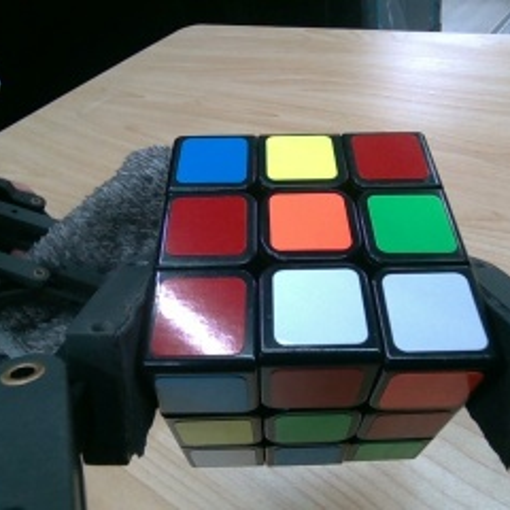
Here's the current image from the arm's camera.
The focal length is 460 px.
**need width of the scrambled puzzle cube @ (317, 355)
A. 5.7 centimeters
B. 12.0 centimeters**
A

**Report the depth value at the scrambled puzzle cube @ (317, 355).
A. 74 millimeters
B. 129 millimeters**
A

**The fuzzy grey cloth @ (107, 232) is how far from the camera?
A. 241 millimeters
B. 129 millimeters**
A

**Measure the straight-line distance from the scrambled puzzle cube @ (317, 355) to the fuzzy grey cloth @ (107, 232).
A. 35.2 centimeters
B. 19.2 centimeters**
B

